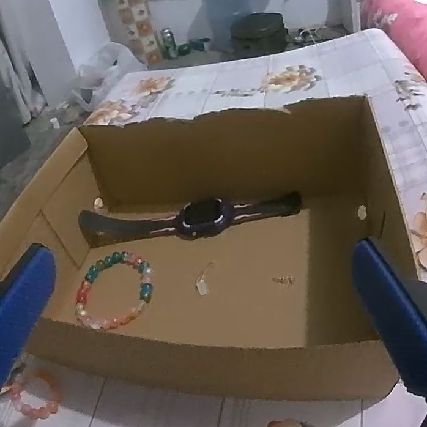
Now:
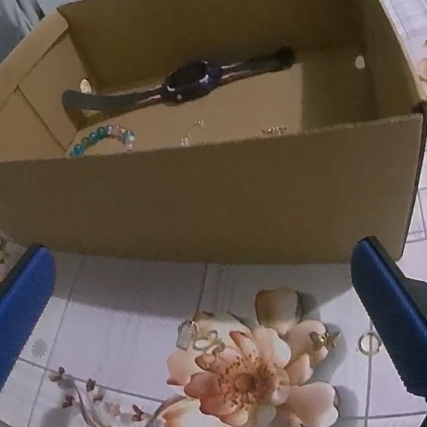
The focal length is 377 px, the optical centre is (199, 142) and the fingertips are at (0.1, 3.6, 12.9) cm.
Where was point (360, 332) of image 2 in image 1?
out of view
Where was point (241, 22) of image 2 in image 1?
[256, 167]
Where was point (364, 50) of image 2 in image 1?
[367, 200]
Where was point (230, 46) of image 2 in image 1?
[243, 185]
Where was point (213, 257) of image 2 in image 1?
[229, 393]
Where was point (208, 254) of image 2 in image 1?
[224, 390]
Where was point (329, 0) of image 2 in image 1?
[340, 154]
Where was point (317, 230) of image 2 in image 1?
[317, 383]
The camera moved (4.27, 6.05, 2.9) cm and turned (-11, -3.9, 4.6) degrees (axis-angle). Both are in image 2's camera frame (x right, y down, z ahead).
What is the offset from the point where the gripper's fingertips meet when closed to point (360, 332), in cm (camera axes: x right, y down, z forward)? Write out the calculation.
In image 1: out of view, so can't triangulate
Depth ≈ 16.5 cm
Right of the camera ≈ 8.4 cm
Down from the camera ≈ 9.9 cm
Offset = (right, down, depth) − fingertips = (8.4, 9.9, 16.5) − (0.1, 3.6, 12.9) = (8.3, 6.3, 3.6) cm
Between the fingers? no
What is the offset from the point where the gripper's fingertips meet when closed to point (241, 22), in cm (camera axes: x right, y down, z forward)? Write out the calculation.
In image 1: (256, 167)
Lens distortion: too large to triangulate
Depth ≈ 33.5 cm
Right of the camera ≈ 3.8 cm
Down from the camera ≈ -11.1 cm
Offset = (right, down, depth) − fingertips = (3.8, -11.1, 33.5) − (0.1, 3.6, 12.9) = (3.7, -14.7, 20.6) cm
Between the fingers? no
